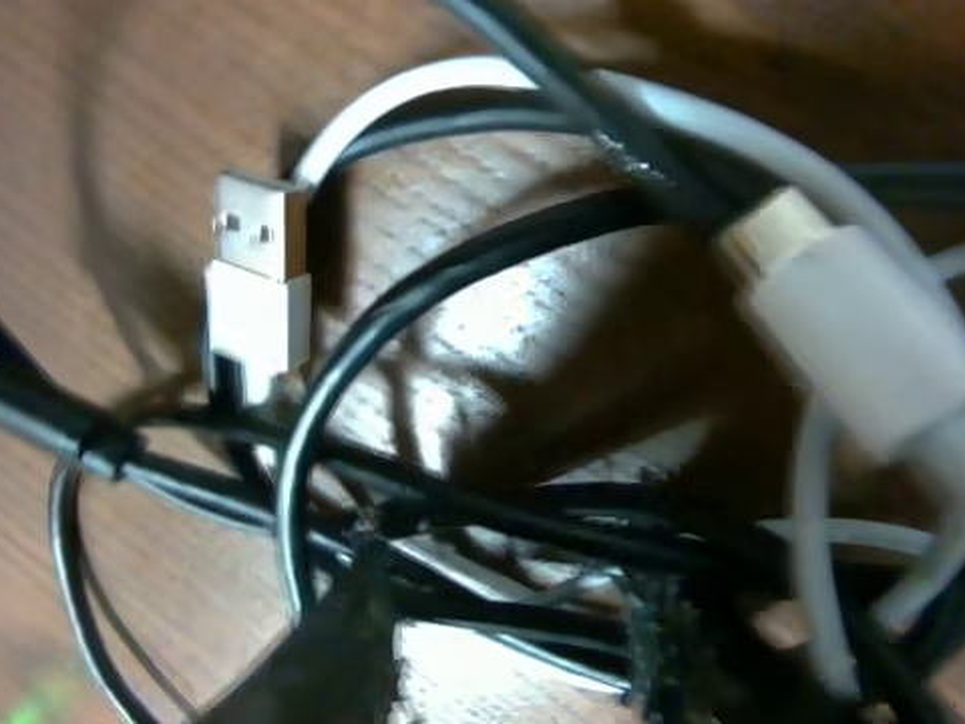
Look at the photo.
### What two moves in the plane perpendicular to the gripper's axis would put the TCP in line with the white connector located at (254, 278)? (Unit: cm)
The gripper should go 3.5 centimeters left and 4.3 centimeters up.

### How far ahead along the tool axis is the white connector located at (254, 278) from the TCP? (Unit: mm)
18 millimeters from the fingertips.

